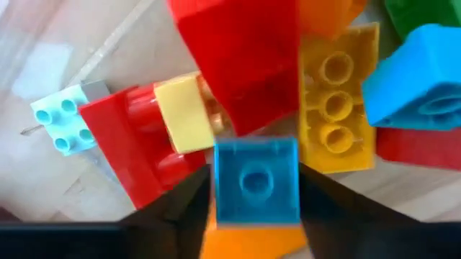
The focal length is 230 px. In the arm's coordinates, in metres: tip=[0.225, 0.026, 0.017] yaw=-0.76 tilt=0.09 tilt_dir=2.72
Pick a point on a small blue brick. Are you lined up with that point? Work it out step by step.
Small blue brick: at (256, 180)
Spot straight below the gripper: (254, 172)
Offset right in the picture: about 0.000 m
Offset up in the picture: about 0.010 m, after correcting for the viewing angle (in raw pixels, the point is below the landing spot)
Picture right, in the arm's axes = (cos(yaw), sin(yaw)) = (cos(-0.76), sin(-0.76)) = (0.725, -0.689)
Picture up, in the arm's axes = (-sin(yaw), cos(yaw)) = (0.689, 0.725)
Move = offset right * picture right + offset up * picture up = 0.000 * (0.725, -0.689) + 0.010 * (0.689, 0.725) = (0.007, 0.007) m
New position = tip + move = (0.225, 0.026) + (0.007, 0.007) = (0.232, 0.033) m
Length of the move = sqrt(0.007^2 + 0.007^2) = 0.010 m
Lined up (within 0.02 m)? 0.010 < 0.02, so yes
